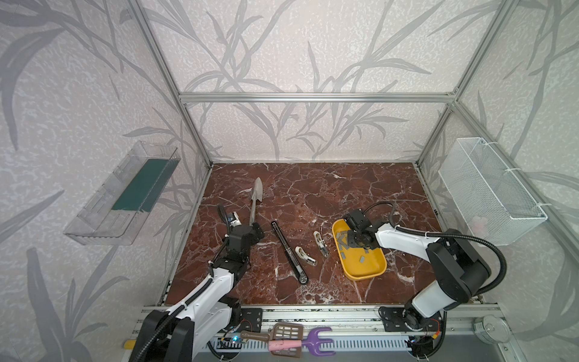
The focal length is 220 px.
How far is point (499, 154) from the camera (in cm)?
74.7
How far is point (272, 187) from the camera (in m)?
1.124
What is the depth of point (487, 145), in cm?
78.2
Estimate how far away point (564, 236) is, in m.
0.560
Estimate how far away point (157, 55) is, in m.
0.810
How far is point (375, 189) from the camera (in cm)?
112.5
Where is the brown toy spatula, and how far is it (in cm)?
(280, 331), 74.0 cm
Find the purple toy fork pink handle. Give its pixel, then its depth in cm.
(313, 341), 69.3 cm
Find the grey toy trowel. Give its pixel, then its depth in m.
(257, 193), 1.074 m
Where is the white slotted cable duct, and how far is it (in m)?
(392, 343), 0.720 m
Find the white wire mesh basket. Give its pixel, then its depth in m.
(502, 217), 0.619 m
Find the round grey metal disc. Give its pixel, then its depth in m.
(490, 329), 0.691 m
